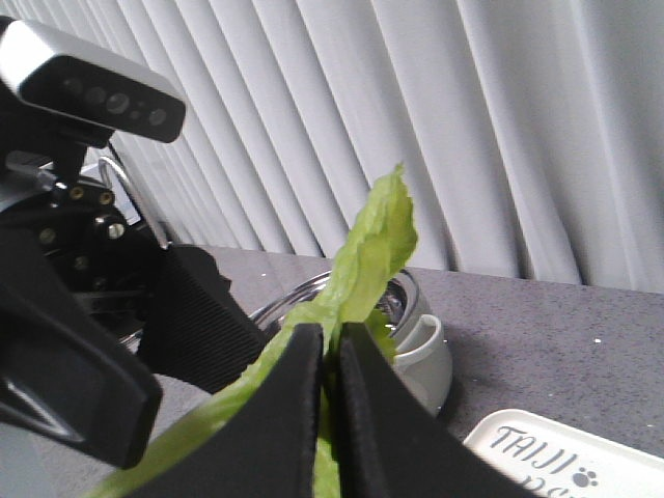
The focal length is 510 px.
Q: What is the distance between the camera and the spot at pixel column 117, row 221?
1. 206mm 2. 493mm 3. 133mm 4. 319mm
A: 1. 206mm
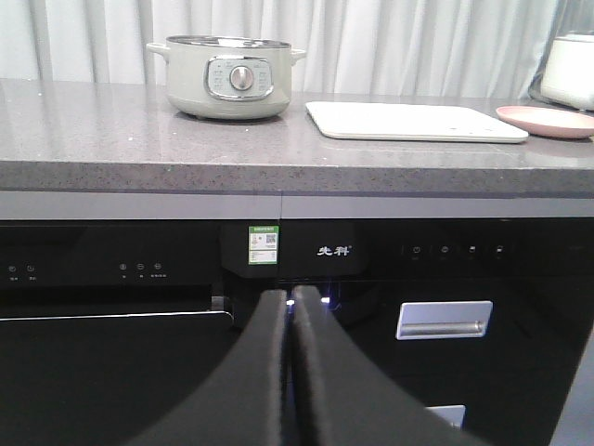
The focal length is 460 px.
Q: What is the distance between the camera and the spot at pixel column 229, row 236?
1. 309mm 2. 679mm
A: 2. 679mm
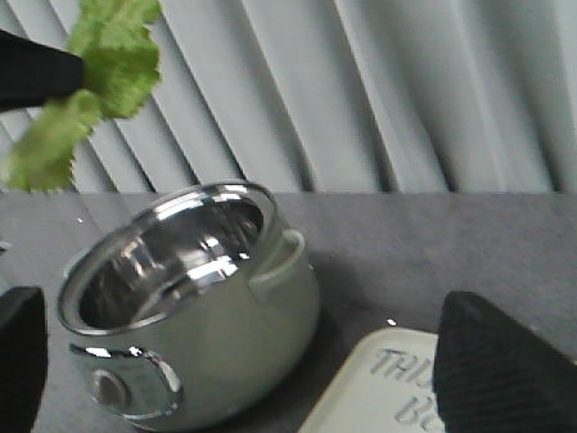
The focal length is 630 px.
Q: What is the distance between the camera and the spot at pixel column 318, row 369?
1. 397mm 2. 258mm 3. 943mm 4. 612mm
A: 4. 612mm
